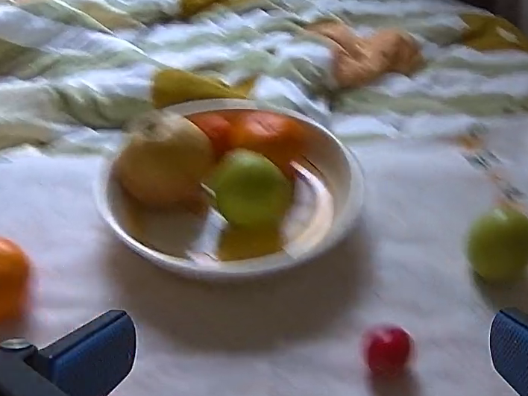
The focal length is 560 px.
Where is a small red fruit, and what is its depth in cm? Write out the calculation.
Pixel: (389, 347)
Opposite edges: (364, 350), (412, 350)
Span in the image = 412 − 364 = 48 px
Real span ≈ 2.8 cm
Depth = focal length × real span ÷ span in the image = 560 × 2.8 ÷ 48 = 32.7 cm
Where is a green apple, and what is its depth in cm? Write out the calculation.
Pixel: (499, 244)
Opposite edges: (502, 205), (502, 285)
Span in the image = 285 − 205 = 80 px
Real span ≈ 5.7 cm
Depth = focal length × real span ÷ span in the image = 560 × 5.7 ÷ 80 = 39.9 cm
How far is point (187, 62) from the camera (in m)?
0.999
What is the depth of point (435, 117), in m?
0.915
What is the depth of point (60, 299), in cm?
34.3
